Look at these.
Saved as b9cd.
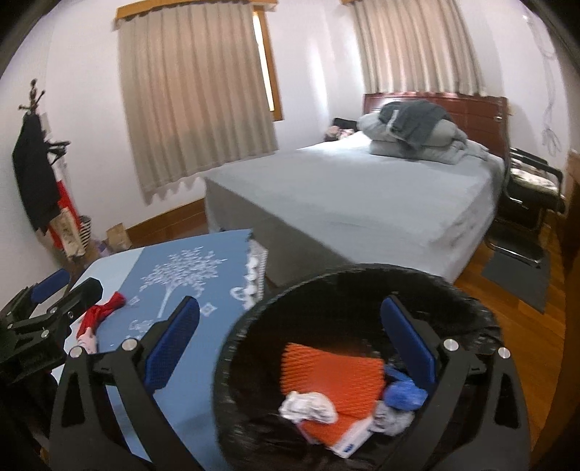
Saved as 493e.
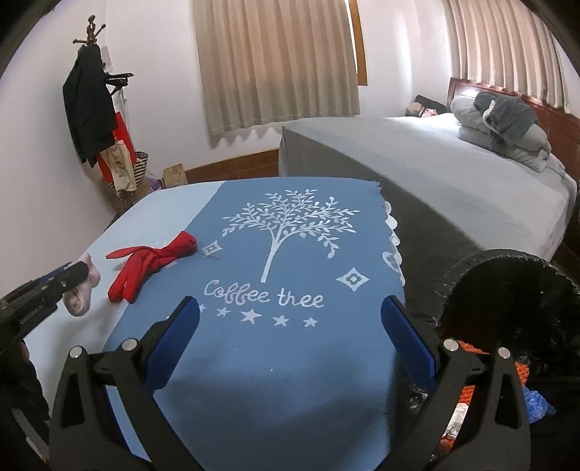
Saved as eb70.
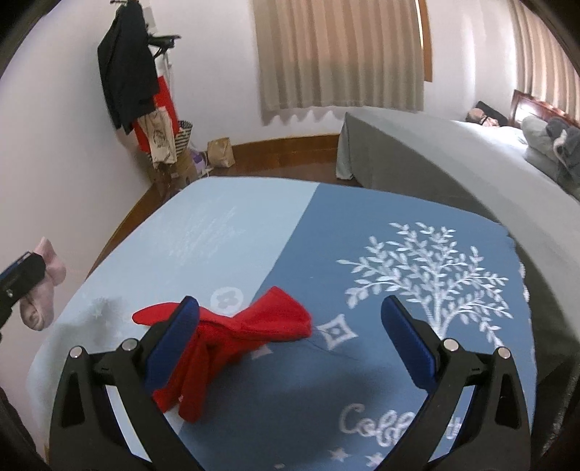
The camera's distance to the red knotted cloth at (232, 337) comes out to 6 inches.
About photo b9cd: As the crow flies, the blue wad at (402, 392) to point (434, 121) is 55 inches.
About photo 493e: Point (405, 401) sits 4 inches from the camera.
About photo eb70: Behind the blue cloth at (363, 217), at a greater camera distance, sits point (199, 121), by 55 inches.
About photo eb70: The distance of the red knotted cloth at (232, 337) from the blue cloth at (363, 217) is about 8 inches.
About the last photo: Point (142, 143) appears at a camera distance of 38 inches.
